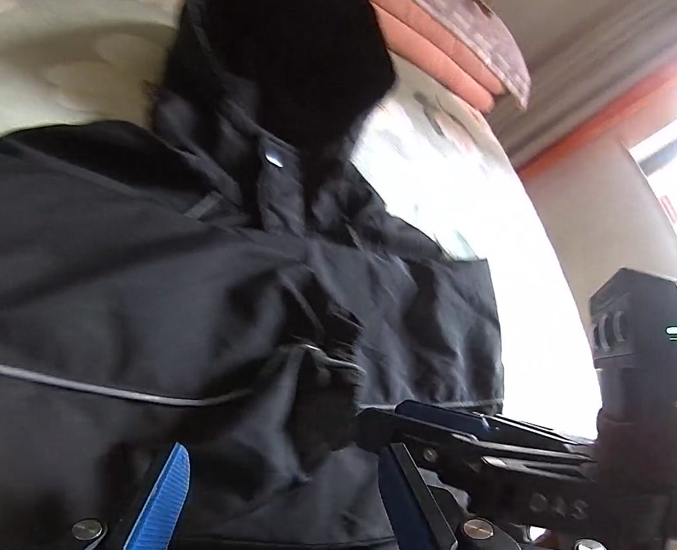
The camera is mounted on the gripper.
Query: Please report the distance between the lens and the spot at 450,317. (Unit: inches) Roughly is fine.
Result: Its depth is about 13 in.
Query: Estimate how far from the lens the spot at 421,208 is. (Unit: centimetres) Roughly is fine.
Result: 56 cm from the camera.
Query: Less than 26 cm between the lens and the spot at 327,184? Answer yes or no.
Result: no
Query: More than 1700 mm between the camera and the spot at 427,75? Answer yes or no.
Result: no
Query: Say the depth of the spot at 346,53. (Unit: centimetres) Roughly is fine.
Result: The spot at 346,53 sits about 42 cm away.
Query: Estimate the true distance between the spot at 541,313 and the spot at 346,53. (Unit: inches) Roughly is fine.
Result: ~23 in
